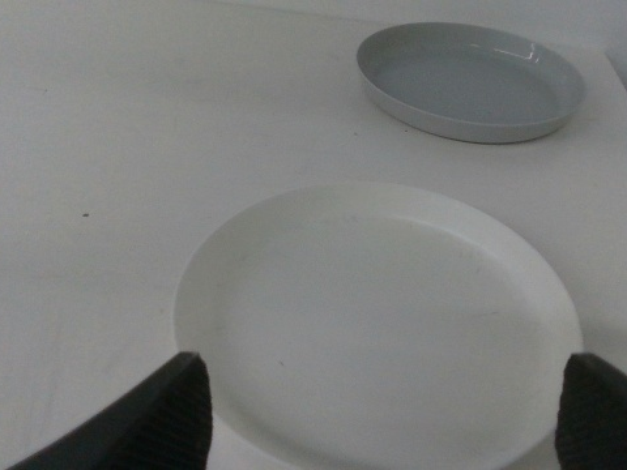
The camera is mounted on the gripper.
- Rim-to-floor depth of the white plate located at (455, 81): 0.019 m
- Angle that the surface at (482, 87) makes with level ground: 0 deg
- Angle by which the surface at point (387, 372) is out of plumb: 89 deg
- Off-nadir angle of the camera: 50 deg
